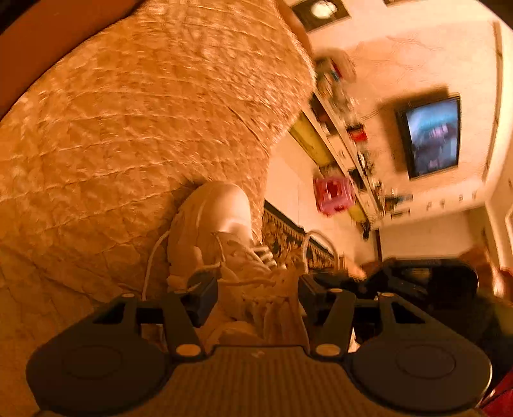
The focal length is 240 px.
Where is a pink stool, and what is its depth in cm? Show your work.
Location: (334, 195)
Endpoints: (332, 175), (336, 212)
Apparent size = √((336 - 332)² + (212 - 175)²) = 37 px
Actual size ≈ 31.9 cm
Distance = focal length · actual size / apparent size = 240 · 31.9 / 37 = 206.9 cm
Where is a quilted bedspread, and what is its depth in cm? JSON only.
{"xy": [112, 144], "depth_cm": 25.2}
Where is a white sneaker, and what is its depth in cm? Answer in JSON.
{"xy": [211, 230], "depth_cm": 29.1}
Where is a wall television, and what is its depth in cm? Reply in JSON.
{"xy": [433, 138], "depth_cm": 178.9}
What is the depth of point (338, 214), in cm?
239.2
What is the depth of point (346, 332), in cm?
6.7
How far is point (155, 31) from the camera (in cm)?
32.9
